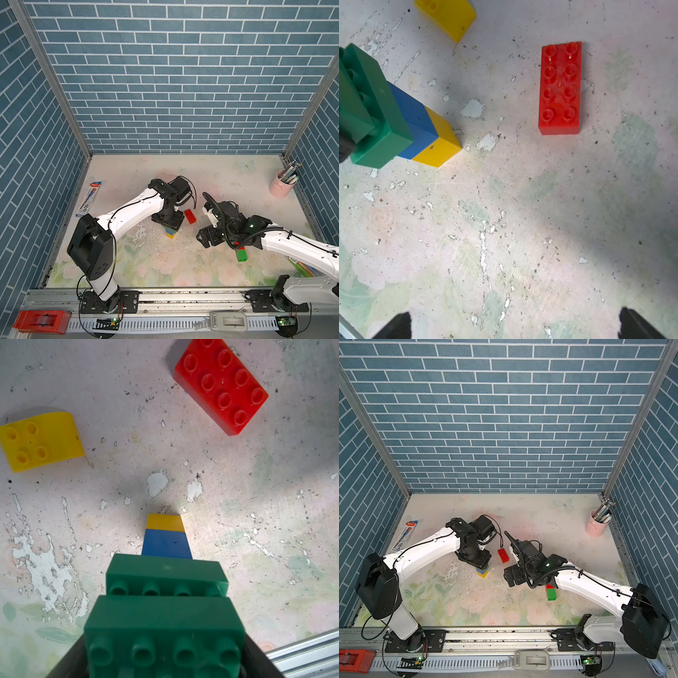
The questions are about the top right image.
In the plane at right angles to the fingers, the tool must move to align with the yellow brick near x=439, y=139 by 6 cm left and 4 cm up.
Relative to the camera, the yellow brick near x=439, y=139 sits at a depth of 19 cm.
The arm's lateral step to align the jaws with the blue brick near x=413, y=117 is 7 cm left.
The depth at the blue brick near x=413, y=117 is 16 cm.
